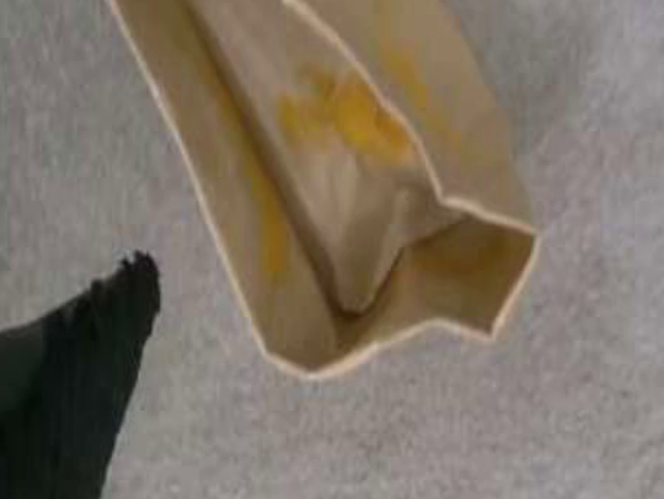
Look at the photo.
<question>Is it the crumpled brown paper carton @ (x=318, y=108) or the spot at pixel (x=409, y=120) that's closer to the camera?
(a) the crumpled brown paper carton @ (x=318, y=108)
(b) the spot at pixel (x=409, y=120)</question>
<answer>(b) the spot at pixel (x=409, y=120)</answer>
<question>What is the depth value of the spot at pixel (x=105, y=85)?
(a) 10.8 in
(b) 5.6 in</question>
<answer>(a) 10.8 in</answer>
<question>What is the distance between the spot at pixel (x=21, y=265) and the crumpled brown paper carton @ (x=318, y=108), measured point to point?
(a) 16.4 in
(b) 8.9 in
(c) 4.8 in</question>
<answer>(c) 4.8 in</answer>
